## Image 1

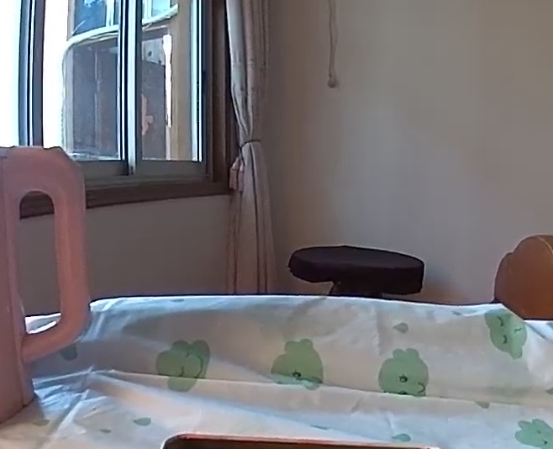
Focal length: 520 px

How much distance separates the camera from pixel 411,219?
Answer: roughly 2.53 m
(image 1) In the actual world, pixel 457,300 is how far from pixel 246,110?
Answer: roughly 1.37 m
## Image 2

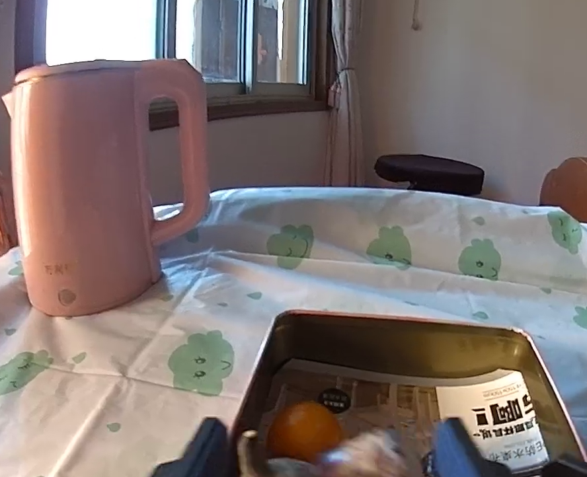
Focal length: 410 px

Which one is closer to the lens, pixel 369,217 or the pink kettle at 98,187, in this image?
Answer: the pink kettle at 98,187
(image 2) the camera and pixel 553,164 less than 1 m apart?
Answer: no
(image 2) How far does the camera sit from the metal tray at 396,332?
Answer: roughly 0.22 m
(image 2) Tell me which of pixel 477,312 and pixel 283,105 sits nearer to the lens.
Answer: pixel 477,312
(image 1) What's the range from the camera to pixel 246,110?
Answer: roughly 2.38 m
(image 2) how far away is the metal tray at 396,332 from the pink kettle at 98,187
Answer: roughly 0.26 m
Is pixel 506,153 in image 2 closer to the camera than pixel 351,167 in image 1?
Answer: yes
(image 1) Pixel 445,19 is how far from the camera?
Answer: roughly 2.41 m
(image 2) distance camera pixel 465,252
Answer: roughly 0.38 m
